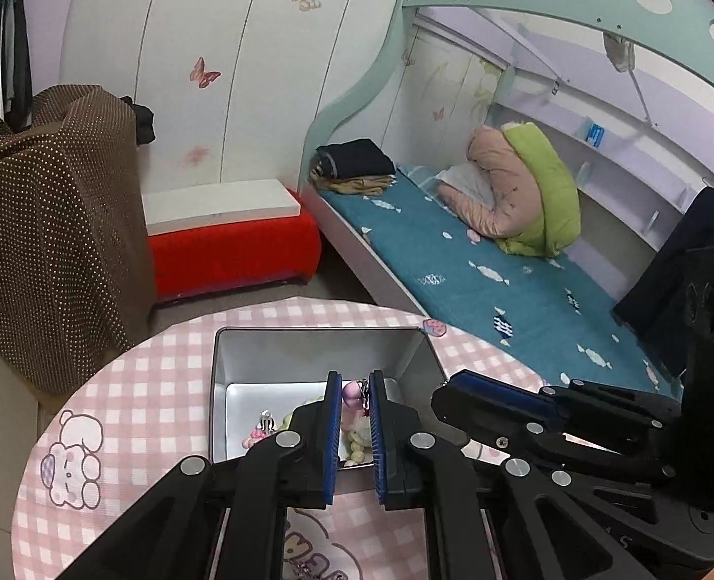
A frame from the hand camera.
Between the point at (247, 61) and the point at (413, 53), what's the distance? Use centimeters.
Around 81.1 centimeters
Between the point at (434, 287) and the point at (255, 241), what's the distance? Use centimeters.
Around 68.0 centimeters
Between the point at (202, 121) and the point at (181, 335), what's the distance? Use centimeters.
Around 117.0 centimeters
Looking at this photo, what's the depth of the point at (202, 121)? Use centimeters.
Around 102.3 centimeters
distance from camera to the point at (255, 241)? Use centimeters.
Around 113.3 centimeters
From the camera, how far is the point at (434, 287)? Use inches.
Around 35.5 inches
